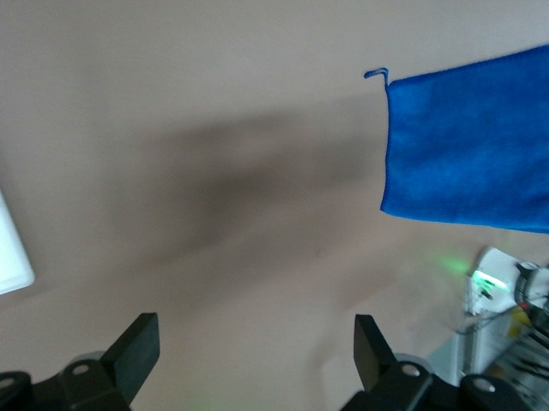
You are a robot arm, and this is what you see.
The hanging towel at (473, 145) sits 0.241 meters from the gripper's fingertips.
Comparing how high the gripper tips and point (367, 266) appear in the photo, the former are lower.
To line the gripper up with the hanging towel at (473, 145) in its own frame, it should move 0.176 meters right and 0.105 meters up.
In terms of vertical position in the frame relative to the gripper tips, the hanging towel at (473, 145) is further up.
